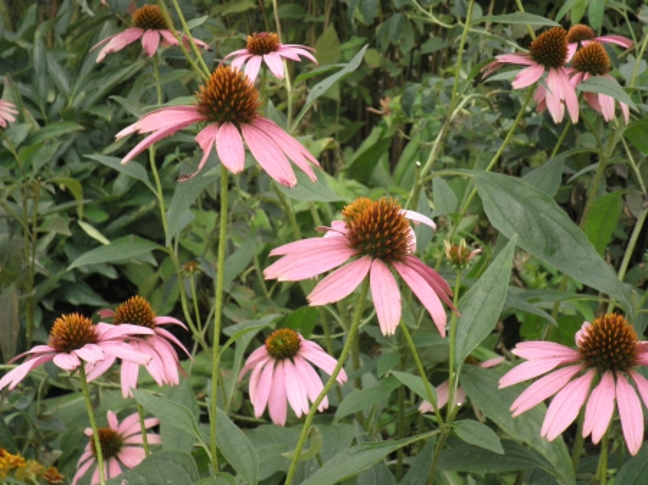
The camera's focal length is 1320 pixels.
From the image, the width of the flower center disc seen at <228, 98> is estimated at 1.3 in.
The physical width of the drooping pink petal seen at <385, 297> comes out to 0.5 in.
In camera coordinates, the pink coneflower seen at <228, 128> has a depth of 26.6 in.
